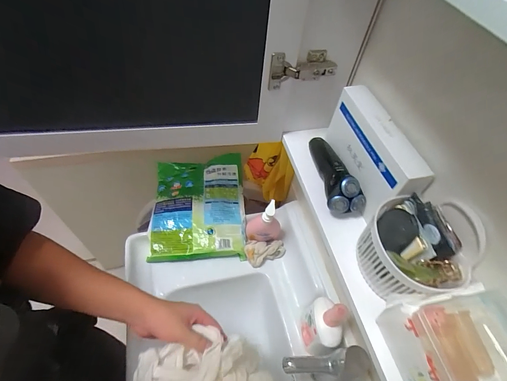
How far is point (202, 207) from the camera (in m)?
0.790
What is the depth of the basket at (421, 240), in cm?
35.9
